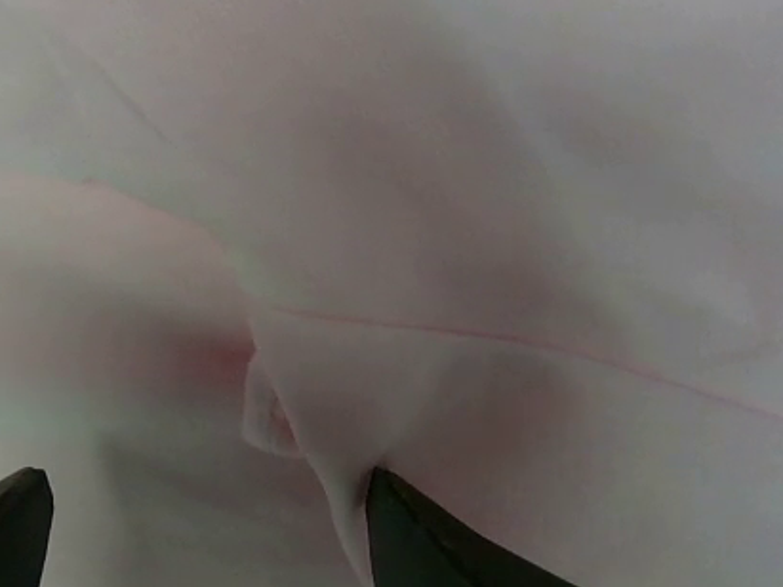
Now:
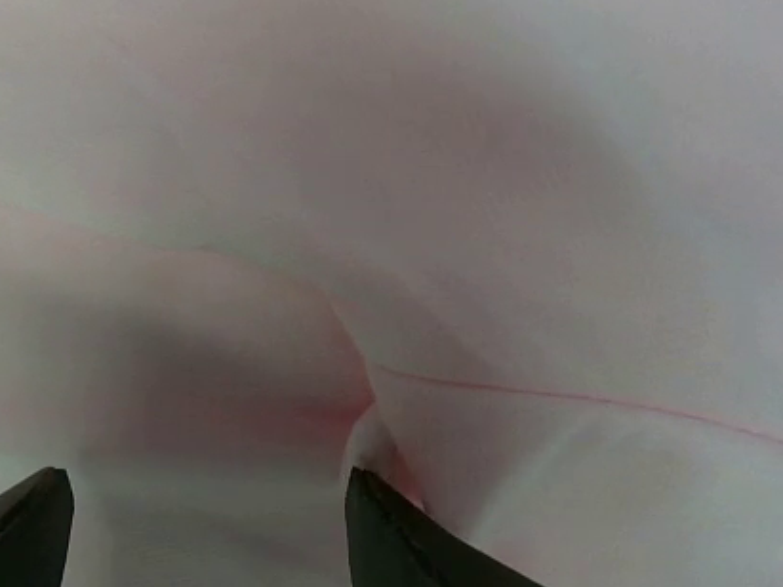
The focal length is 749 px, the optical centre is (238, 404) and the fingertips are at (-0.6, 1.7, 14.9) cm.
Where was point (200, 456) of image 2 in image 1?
[109, 392]
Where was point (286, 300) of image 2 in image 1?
[169, 234]
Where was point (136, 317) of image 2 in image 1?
[41, 252]
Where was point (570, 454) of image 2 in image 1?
[441, 385]
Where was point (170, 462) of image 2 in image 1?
[83, 398]
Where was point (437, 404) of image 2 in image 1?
[315, 339]
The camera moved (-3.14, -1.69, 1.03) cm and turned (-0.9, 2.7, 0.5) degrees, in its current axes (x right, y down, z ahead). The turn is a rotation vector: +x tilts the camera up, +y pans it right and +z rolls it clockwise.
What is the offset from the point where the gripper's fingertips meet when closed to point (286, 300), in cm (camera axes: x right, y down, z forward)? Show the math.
Match in image 1: (169, 234)
Lens distortion: small
Without the rotation = (169, 234) rotated by (0.9, -2.7, -0.5) degrees = (131, 221)
Parallax in x = 131 − 286 = -155 px
Pixels from centre = 131 − 238 = -107 px
Depth = (focal length × move right − pixels from centre × move ahead) / parallax = (749 × (-3.14) − (-107) × 1.03) / (-155) = (-2351.86 − (-110.21)) / (-155) = -2241.65 / (-155) = 14.5 cm
Right of the camera = (x − centre x) × depth / focal length = (286 − 238) × 14.5 / 749 = 0.9 cm
Down from the camera = (y − centre y) × depth / focal length = (300 − 404) × 14.5 / 749 = -2.0 cm
From the fingertips = (right, down, depth) − fingertips = (0.9, -2.0, 14.5) − (-0.6, 1.7, 14.9) = (1.5, -3.7, -0.4) cm
Between the fingers? no
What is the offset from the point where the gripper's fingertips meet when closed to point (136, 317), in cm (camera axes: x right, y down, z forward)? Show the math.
Match in image 1: (41, 252)
Lens distortion: small
Without the rotation = (41, 252) rotated by (0.9, -2.7, -0.5) degrees = (1, 239)
Parallax in x = 1 − 136 = -135 px
Pixels from centre = 1 − 238 = -237 px
Depth = (focal length × move right − pixels from centre × move ahead) / parallax = (749 × (-3.14) − (-237) × 1.03) / (-135) = (-2351.86 − (-244.11)) / (-135) = -2107.75 / (-135) = 15.6 cm
Right of the camera = (x − centre x) × depth / focal length = (136 − 238) × 15.6 / 749 = -2.1 cm
Down from the camera = (y − centre y) × depth / focal length = (317 − 404) × 15.6 / 749 = -1.8 cm
From the fingertips = (right, down, depth) − fingertips = (-2.1, -1.8, 15.6) − (-0.6, 1.7, 14.9) = (-1.5, -3.5, 0.7) cm
Between the fingers? no
